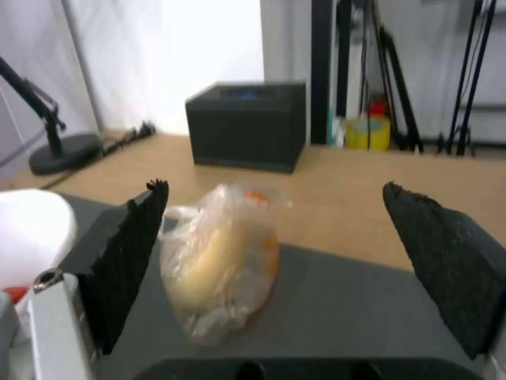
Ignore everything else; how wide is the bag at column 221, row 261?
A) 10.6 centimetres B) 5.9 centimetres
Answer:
A
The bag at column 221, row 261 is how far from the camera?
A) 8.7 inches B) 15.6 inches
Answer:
A
